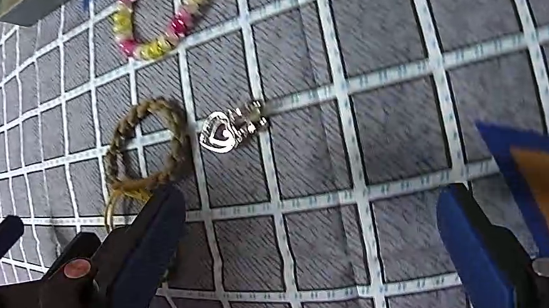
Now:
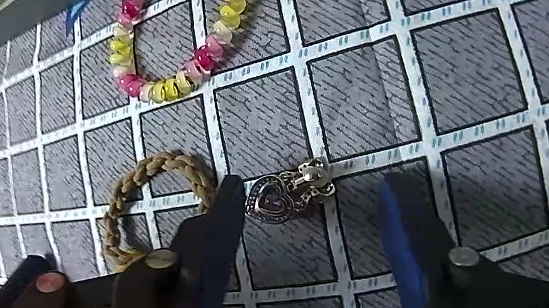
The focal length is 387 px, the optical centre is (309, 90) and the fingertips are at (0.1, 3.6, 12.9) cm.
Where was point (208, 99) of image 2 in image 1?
[182, 55]
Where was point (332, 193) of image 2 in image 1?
[265, 127]
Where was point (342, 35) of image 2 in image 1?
[276, 1]
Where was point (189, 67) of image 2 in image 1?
[169, 32]
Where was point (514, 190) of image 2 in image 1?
[415, 130]
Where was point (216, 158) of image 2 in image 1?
[187, 101]
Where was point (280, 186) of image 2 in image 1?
[228, 122]
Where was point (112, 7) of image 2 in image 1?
out of view
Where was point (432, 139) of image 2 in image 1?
[342, 83]
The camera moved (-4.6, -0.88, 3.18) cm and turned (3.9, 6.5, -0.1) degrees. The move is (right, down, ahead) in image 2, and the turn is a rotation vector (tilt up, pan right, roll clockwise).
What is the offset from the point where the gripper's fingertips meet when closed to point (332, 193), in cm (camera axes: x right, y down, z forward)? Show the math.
Match in image 1: (265, 127)
Lens distortion: small
With the camera's turn undone = (265, 127) rotated by (-3.9, -6.5, 0.1) degrees = (219, 155)
Parallax in x = 219 - 332 = -113 px
Pixels from centre = 219 - 309 = -90 px
Depth = (focal length · move right - pixels from centre · move ahead) / parallax = (387 · (-4.6) - (-90) · 3.18) / (-113) = (-1780.2 - (-286.2)) / (-113) = -1494 / (-113) = 13.2 cm
Right of the camera = (x - centre x) · depth / focal length = (332 - 309) · 13.2 / 387 = 0.8 cm
Down from the camera = (y - centre y) · depth / focal length = (193 - 90) · 13.2 / 387 = 3.5 cm
Offset = (right, down, depth) - fingertips = (0.8, 3.5, 13.2) - (0.1, 3.6, 12.9) = (0.7, -0.1, 0.3) cm
If I closed now, would that point be between the fingertips? yes
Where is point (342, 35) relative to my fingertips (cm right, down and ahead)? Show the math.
Match in image 1: (276, 1)
Lens distortion: small
With the camera's turn undone = (276, 1) rotated by (-3.9, -6.5, 0.1) degrees = (232, 27)
Parallax in x = 232 - 342 = -110 px
Pixels from centre = 232 - 309 = -77 px
Depth = (focal length · move right - pixels from centre · move ahead) / parallax = (387 · (-4.6) - (-77) · 3.18) / (-110) = (-1780.2 - (-244.86)) / (-110) = -1535.34 / (-110) = 14.0 cm
Right of the camera = (x - centre x) · depth / focal length = (342 - 309) · 14.0 / 387 = 1.2 cm
Down from the camera = (y - centre y) · depth / focal length = (35 - 90) · 14.0 / 387 = -2.0 cm
Offset = (right, down, depth) - fingertips = (1.2, -2.0, 14.0) - (0.1, 3.6, 12.9) = (1.1, -5.6, 1.1) cm
If I closed now, would that point be between the fingertips? no
